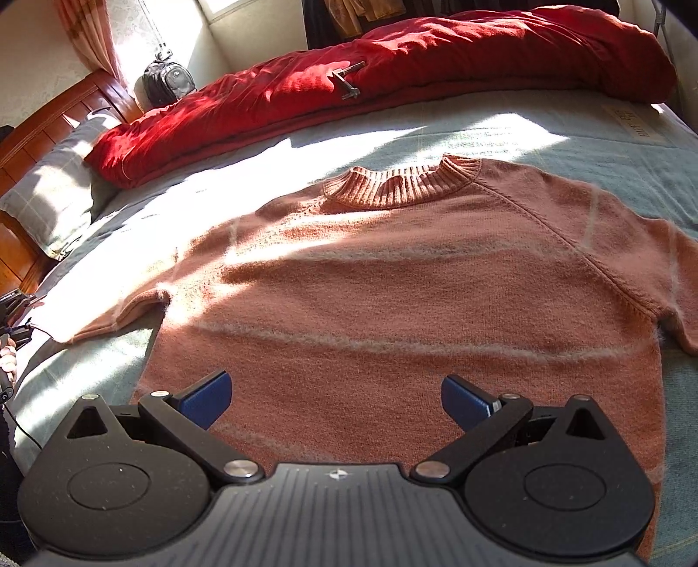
<question>Hey, which is nearer the camera, the spot at column 161, row 87 or the spot at column 598, row 427?</question>
<answer>spot at column 598, row 427</answer>
<question>need distance the spot at column 598, row 427 to the spot at column 571, row 150
[m] Number only.</question>
<answer>0.42</answer>
<question>the depth at the spot at column 548, row 174 in m? Number only.</question>
<answer>0.28</answer>
<question>i need the depth for the spot at column 571, row 150
[m] Number only.</question>
<answer>0.32</answer>
<question>What's the depth of the spot at column 285, row 170 in this frame in m? Number only.</question>
<answer>0.52</answer>
